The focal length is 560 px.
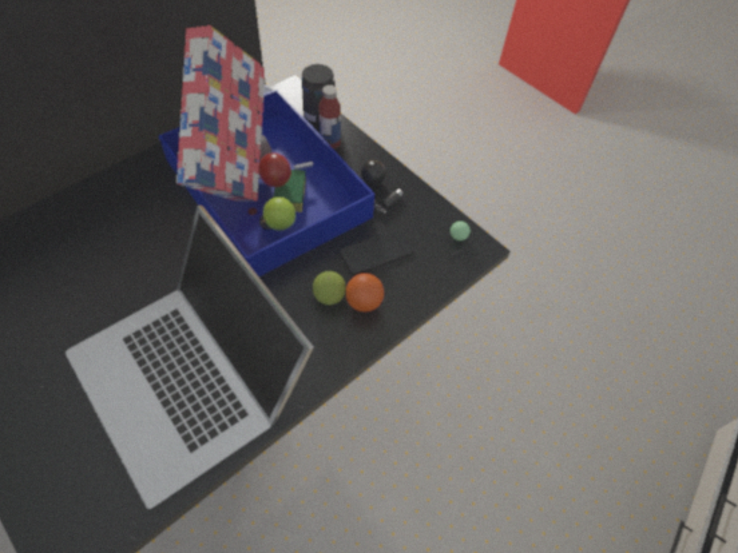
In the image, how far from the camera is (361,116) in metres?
2.56

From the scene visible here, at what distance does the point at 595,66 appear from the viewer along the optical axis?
2423 millimetres

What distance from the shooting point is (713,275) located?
215.4 cm

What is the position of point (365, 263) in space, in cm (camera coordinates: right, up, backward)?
(-0.7, 2.6, -115.1)

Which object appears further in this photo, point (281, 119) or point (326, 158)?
point (281, 119)

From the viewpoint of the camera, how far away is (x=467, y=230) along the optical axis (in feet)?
3.88

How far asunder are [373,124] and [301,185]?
1404 mm

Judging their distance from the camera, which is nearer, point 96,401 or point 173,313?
point 96,401

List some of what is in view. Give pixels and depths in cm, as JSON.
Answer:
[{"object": "ball", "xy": [373, 172], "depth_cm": 124.0}, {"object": "box", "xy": [219, 116], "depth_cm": 104.1}, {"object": "jar", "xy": [314, 88], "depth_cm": 131.0}]

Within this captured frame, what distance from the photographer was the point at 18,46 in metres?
1.14

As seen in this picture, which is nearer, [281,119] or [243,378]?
[243,378]

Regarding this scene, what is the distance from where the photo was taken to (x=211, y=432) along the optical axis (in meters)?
0.94

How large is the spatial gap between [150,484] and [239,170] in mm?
595

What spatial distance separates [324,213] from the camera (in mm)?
1228

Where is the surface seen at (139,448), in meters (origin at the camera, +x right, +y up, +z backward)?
(-0.378, -0.283, -0.916)

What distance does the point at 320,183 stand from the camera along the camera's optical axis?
50.23 inches

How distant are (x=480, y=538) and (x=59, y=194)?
4.621 feet

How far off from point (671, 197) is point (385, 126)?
125.1 centimetres
